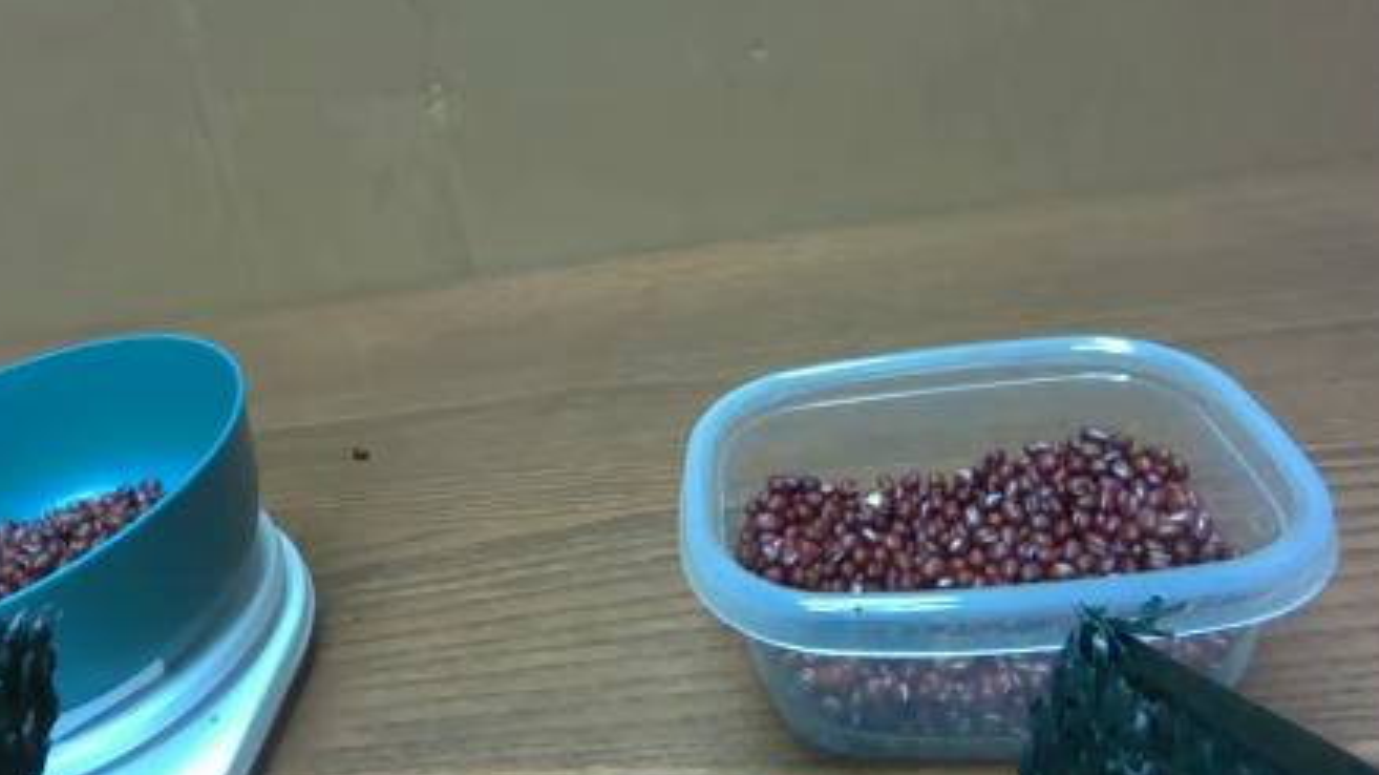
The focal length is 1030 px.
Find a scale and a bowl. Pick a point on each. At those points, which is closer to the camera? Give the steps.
Scale: pixel (158, 748), depth: about 31.1 cm
Bowl: pixel (905, 675), depth: about 25.1 cm
Depths: 25.1 < 31.1
Closer to the camera: bowl
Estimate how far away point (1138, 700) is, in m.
0.083
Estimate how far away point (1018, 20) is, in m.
0.546
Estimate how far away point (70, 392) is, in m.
0.402
